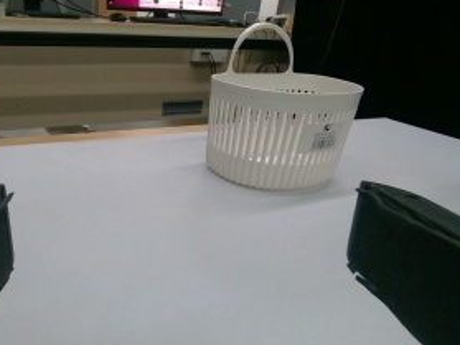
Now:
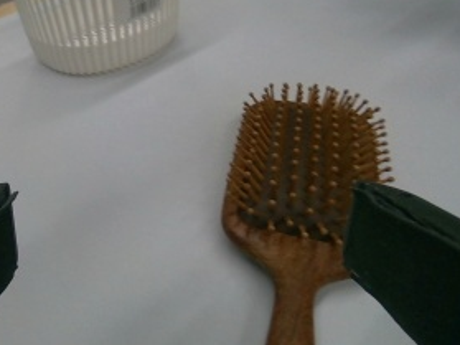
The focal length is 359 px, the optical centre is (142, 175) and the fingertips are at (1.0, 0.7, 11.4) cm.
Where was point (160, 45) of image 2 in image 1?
[322, 180]
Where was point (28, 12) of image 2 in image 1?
[224, 128]
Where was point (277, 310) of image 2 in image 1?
out of view
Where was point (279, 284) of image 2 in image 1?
out of view
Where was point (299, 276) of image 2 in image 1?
out of view
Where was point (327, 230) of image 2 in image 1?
out of view
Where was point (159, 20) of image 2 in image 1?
[328, 159]
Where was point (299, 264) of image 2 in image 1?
out of view
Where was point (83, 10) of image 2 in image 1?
[275, 135]
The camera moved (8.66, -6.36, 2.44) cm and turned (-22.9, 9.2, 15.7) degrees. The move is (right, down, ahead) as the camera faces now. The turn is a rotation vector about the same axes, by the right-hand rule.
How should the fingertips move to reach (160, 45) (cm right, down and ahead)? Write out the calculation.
Same point in image 1: (322, 180)
Lens distortion: small
With the camera's turn undone = (322, 180) rotated by (22.9, -9.2, -15.7) degrees = (243, -9)
Shift in x = 243 − 160 = 83 px
Pixels from centre = 243 − 142 = 101 px
Depth = (focal length × move right − pixels from centre × move ahead) ÷ shift = (359 × 8.66 − 101 × 2.44) ÷ 83 = (3108.94 − 246.44) ÷ 83 = 2862.5 ÷ 83 = 34.5 cm
Right of the camera = (x − centre x) × depth ÷ focal length = (160 − 142) × 34.5 ÷ 359 = 1.7 cm
Down from the camera = (y − centre y) × depth ÷ focal length = (45 − 175) × 34.5 ÷ 359 = -12.5 cm
From the fingertips = (right, down, depth) − fingertips = (1.7, -12.5, 34.5) − (1.0, 0.7, 11.4) = (0.7, -13.2, 23.1) cm
Is that point where the fingertips would close? no
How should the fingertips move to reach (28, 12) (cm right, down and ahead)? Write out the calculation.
Same point in image 1: (224, 128)
Lens distortion: small
With the camera's turn undone = (224, 128) rotated by (22.9, -9.2, -15.7) degrees = (134, -47)
Shift in x = 134 − 28 = 106 px
Pixels from centre = 134 − 142 = -8 px
Depth = (focal length × move right − pixels from centre × move ahead) ÷ shift = (359 × 8.66 − (-8) × 2.44) ÷ 106 = (3108.94 − (-19.52)) ÷ 106 = 3128.46 ÷ 106 = 29.5 cm
Right of the camera = (x − centre x) × depth ÷ focal length = (28 − 142) × 29.5 ÷ 359 = -9.4 cm
Down from the camera = (y − centre y) × depth ÷ focal length = (12 − 175) × 29.5 ÷ 359 = -13.4 cm
From the fingertips = (right, down, depth) − fingertips = (-9.4, -13.4, 29.5) − (1.0, 0.7, 11.4) = (-10.4, -14.1, 18.1) cm
Is that point where the fingertips would close? no
